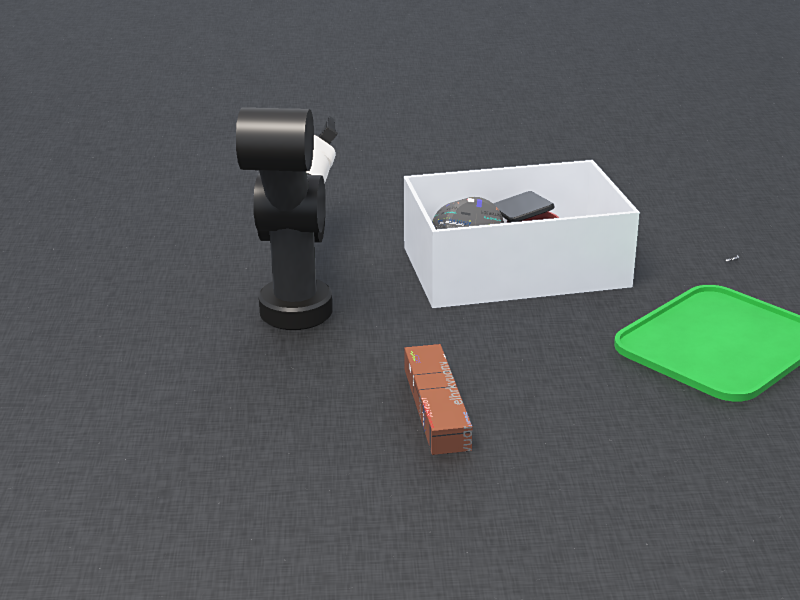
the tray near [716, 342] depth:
5.4 ft
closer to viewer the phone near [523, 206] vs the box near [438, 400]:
the box
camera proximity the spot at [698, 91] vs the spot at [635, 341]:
the spot at [635, 341]
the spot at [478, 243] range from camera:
5.6 ft
